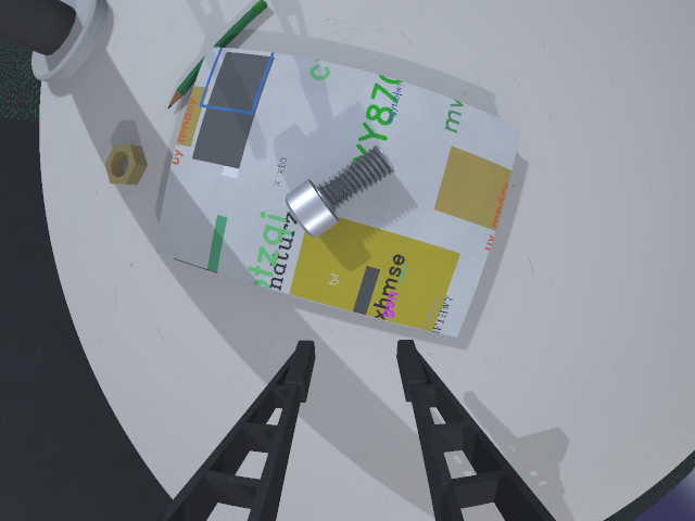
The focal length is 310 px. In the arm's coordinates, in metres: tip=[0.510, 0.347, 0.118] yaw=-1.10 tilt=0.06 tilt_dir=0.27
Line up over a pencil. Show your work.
Pencil: pixel (222, 43)
Spot straight below the gripper: (354, 303)
Offset right in the image ≈ -0.079 m
Offset up in the image ≈ 0.158 m
Image right, in the arm's axes = (cos(yaw), sin(yaw)) = (cos(-1.10), sin(-1.10)) = (0.454, -0.891)
Image up, in the arm's axes = (-sin(yaw), cos(yaw)) = (0.891, 0.454)
Move = offset right × image right + offset up × image up = -0.079 × (0.454, -0.891) + 0.158 × (0.891, 0.454) = (0.105, 0.142) m
Goal = tip + move = (0.510, 0.347) + (0.105, 0.142) = (0.615, 0.489) m
Length of the move = √(0.105² + 0.142²) = 0.177 m
Already lined up (within 0.02 m)? 0.177 ≥ 0.02, so no
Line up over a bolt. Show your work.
Bolt: pixel (324, 201)
Spot straight below the gripper: (354, 303)
Offset right in the image ≈ -0.013 m
Offset up in the image ≈ 0.055 m
Image right, in the arm's axes = (cos(yaw), sin(yaw)) = (cos(-1.10), sin(-1.10)) = (0.454, -0.891)
Image up, in the arm's axes = (-sin(yaw), cos(yaw)) = (0.891, 0.454)
Move = offset right × image right + offset up × image up = -0.013 × (0.454, -0.891) + 0.055 × (0.891, 0.454) = (0.043, 0.037) m
Goal = tip + move = (0.510, 0.347) + (0.043, 0.037) = (0.553, 0.384) m
Length of the move = √(0.043² + 0.037²) = 0.057 m
Already lined up (within 0.02 m)? 0.057 ≥ 0.02, so no
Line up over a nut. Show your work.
Nut: pixel (118, 162)
Spot straight below the gripper: (354, 303)
Offset right in the image ≈ -0.156 m
Offset up in the image ≈ 0.091 m
Image right, in the arm's axes = (cos(yaw), sin(yaw)) = (cos(-1.10), sin(-1.10)) = (0.454, -0.891)
Image up, in the arm's axes = (-sin(yaw), cos(yaw)) = (0.891, 0.454)
Move = offset right × image right + offset up × image up = -0.156 × (0.454, -0.891) + 0.091 × (0.891, 0.454) = (0.010, 0.180) m
Goal = tip + move = (0.510, 0.347) + (0.010, 0.180) = (0.520, 0.527) m
Length of the move = √(0.010² + 0.180²) = 0.180 m
Already lined up (within 0.02 m)? 0.180 ≥ 0.02, so no
